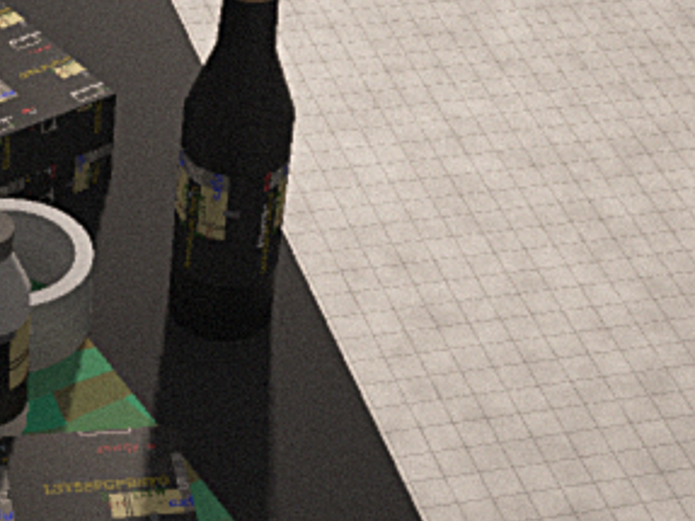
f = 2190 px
[INFO] estimated depth of pixel <369, 422>: 1.2m.
[INFO] straight-line distance pixel <606, 127> to pixel <185, 207>: 1.5m.
[INFO] camera range to pixel <129, 182>: 1.3m.
